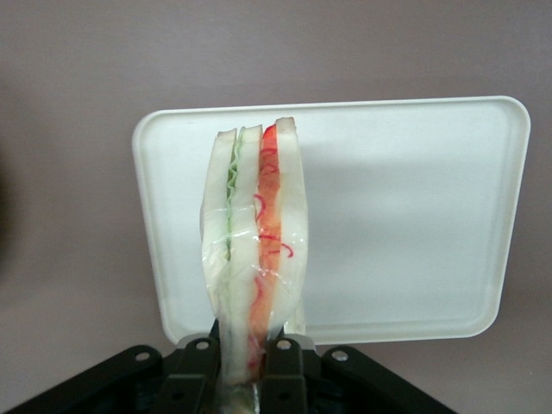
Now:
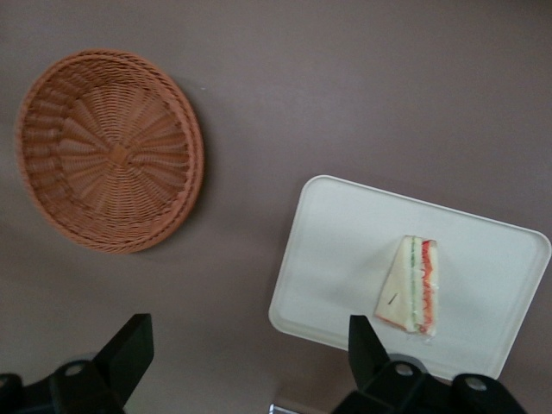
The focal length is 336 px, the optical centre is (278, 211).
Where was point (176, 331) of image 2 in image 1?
hidden
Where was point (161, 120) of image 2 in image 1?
out of view
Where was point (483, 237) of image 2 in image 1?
[426, 130]
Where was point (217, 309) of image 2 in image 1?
[102, 346]
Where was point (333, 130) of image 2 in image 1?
[146, 35]
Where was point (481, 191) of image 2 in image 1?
[404, 60]
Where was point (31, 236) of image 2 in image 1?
out of view
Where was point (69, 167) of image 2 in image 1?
out of view
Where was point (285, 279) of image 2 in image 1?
[170, 279]
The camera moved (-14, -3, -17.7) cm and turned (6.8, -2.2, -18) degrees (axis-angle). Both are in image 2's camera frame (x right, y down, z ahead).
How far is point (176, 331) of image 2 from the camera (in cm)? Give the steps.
Match in image 1: hidden, so can't triangulate
Depth ~ 58.0 cm
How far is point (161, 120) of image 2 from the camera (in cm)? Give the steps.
Match in image 1: out of view, so can't triangulate
Depth ~ 50.7 cm
